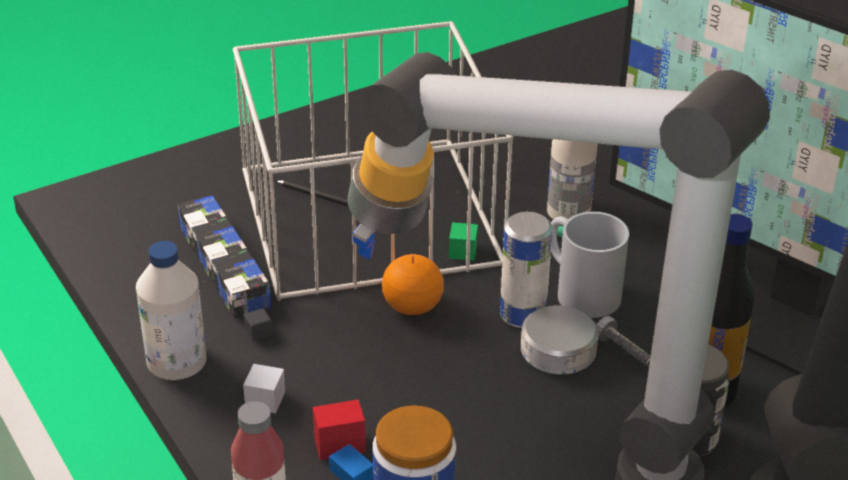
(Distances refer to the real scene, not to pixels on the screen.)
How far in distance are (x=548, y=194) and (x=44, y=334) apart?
1.373 m

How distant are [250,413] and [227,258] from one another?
1.319 ft

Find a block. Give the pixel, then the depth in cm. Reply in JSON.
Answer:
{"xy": [265, 386], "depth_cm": 161.5}

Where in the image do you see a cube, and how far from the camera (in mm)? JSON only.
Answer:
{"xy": [461, 241], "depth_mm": 1824}

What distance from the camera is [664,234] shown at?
188.3 centimetres

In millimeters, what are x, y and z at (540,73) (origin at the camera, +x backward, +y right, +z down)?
(-2176, 167, -238)

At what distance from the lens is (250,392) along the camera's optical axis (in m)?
1.621

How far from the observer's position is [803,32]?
61.32 inches

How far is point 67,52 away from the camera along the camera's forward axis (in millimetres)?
3740

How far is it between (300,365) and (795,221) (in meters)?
0.572

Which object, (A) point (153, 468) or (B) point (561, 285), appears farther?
(A) point (153, 468)

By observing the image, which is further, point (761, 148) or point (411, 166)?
point (761, 148)

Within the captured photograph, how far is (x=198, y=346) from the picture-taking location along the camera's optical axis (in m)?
1.663

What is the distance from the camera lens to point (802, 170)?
5.392 ft

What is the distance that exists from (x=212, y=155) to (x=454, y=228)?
1.221 ft

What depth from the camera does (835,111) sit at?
5.183ft

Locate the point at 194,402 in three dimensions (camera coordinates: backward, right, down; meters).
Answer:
(-1.643, -0.248, 0.176)

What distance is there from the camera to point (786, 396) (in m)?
1.449

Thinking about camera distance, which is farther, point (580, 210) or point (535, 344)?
point (580, 210)
